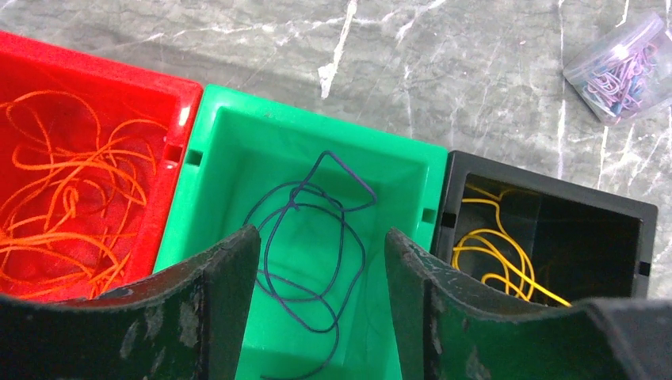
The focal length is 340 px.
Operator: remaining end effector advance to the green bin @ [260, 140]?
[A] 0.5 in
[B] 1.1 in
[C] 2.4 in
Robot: [C]
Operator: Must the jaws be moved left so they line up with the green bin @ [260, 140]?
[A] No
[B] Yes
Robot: [B]
